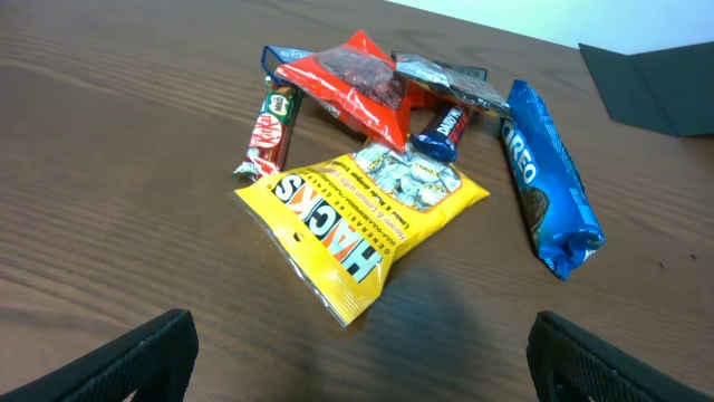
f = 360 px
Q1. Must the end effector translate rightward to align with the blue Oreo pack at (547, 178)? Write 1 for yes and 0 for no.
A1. 1

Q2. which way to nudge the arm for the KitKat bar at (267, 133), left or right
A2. left

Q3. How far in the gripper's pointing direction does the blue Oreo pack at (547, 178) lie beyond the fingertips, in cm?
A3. 18.5

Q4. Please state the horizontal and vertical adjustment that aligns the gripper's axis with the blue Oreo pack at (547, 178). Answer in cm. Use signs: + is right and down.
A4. 14.3, 3.3

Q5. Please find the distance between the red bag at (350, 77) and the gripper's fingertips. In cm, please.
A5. 23.4

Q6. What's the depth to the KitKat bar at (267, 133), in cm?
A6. 28.4

